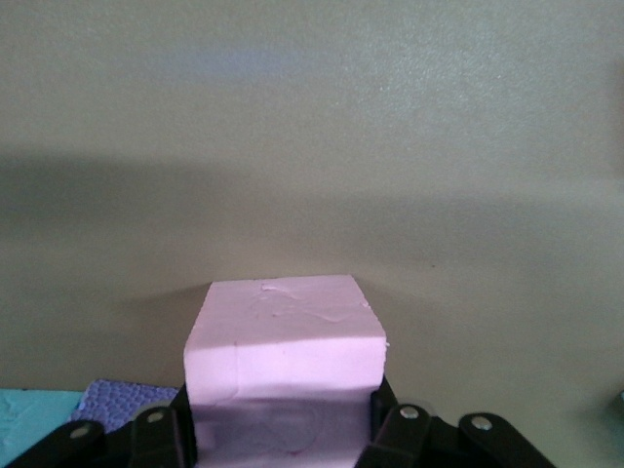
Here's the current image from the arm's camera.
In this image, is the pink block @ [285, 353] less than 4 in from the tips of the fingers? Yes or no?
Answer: Yes.
